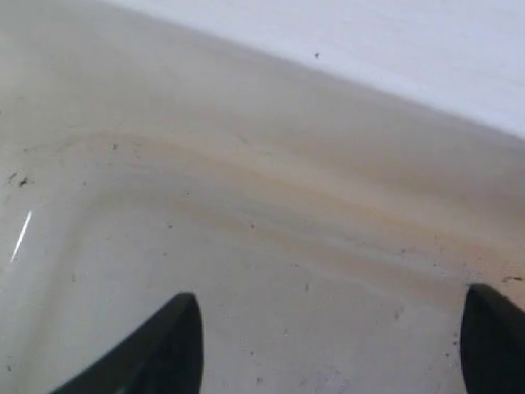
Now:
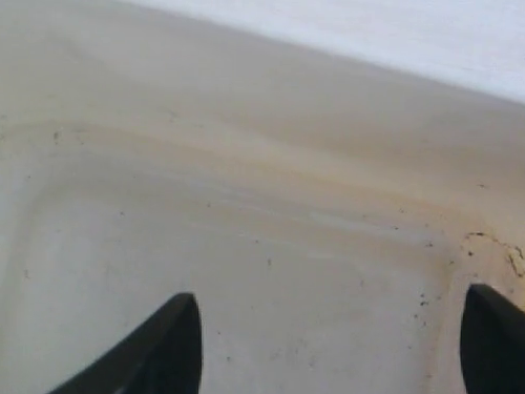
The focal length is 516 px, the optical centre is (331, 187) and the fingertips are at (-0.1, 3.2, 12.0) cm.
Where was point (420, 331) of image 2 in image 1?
[450, 370]
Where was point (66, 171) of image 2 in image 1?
[121, 182]
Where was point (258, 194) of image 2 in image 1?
[302, 220]
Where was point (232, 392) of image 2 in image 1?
out of view
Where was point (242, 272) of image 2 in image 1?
[277, 295]
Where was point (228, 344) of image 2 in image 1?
[259, 364]
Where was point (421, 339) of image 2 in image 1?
[450, 379]
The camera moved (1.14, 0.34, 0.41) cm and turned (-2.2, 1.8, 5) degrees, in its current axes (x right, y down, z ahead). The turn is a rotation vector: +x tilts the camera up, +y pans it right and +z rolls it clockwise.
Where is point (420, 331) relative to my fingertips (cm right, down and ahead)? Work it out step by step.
Match in image 1: (450, 370)
Lens distortion: small
Corrected for the turn = (450, 370) rotated by (2.2, -1.8, -5) degrees = (446, 337)
Parallax in x = 446 - 420 = 26 px
Pixels from centre = 446 - 331 = 115 px
Depth = (focal length × move right - pixels from centre × move ahead) / parallax = (516 × 1.14 - 115 × 0.41) / 26 = (588.24 - 47.15) / 26 = 541.09 / 26 = 20.8 cm
Right of the camera = (x - centre x) × depth / focal length = (420 - 331) × 20.8 / 516 = 3.6 cm
Down from the camera = (y - centre y) × depth / focal length = (331 - 187) × 20.8 / 516 = 5.8 cm
Offset = (right, down, depth) - fingertips = (3.6, 5.8, 20.8) - (-0.1, 3.2, 12.0) = (3.7, 2.6, 8.8) cm
Would the fingertips close on that exact spot? no
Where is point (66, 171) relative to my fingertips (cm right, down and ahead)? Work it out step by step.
Match in image 1: (121, 182)
Lens distortion: small
Corrected for the turn = (121, 182) rotated by (2.2, -1.8, -5) degrees = (101, 181)
Parallax in x = 101 - 66 = 35 px
Pixels from centre = 101 - 331 = -230 px
Depth = (focal length × move right - pixels from centre × move ahead) / parallax = (516 × 1.14 - (-230) × 0.41) / 35 = (588.24 - (-94.3)) / 35 = 682.54 / 35 = 19.5 cm
Right of the camera = (x - centre x) × depth / focal length = (66 - 331) × 19.5 / 516 = -10.0 cm
Down from the camera = (y - centre y) × depth / focal length = (171 - 187) × 19.5 / 516 = -0.6 cm
Offset = (right, down, depth) - fingertips = (-10.0, -0.6, 19.5) - (-0.1, 3.2, 12.0) = (-9.9, -3.8, 7.5) cm
Would the fingertips close on that exact spot? no
